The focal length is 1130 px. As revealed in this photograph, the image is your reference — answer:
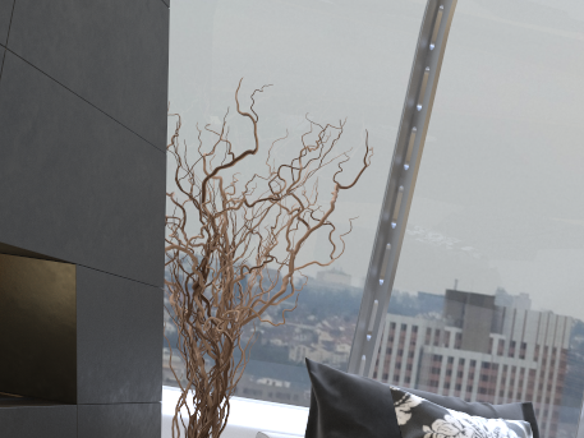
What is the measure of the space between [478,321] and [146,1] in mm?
3076

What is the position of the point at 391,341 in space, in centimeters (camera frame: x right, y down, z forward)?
(52, 64, 589)

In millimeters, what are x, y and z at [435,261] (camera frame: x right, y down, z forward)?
(737, 218, 5820)

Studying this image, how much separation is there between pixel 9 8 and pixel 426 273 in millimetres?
3561

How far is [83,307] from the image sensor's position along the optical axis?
3.26 metres

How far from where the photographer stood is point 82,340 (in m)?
3.28

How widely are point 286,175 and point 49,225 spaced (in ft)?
9.13

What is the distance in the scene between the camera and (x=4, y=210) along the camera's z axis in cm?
272

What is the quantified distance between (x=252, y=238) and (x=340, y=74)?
93 cm

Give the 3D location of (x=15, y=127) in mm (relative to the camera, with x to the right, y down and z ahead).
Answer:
(-659, -219, 2724)

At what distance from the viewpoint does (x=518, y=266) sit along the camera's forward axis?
586cm

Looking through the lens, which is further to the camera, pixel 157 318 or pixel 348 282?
pixel 348 282

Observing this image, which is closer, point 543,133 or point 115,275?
point 115,275

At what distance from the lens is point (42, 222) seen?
293 centimetres

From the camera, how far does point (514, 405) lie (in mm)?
4532

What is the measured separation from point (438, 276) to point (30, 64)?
345 centimetres

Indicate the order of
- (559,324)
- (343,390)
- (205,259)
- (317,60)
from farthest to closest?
(559,324) > (317,60) > (205,259) > (343,390)

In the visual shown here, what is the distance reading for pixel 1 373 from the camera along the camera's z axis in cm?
334

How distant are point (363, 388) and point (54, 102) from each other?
1815 mm

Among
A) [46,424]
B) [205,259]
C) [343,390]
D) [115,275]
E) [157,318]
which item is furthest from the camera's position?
[205,259]

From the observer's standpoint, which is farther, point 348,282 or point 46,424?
point 348,282

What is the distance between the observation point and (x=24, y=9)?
269 cm

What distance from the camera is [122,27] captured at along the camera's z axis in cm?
328
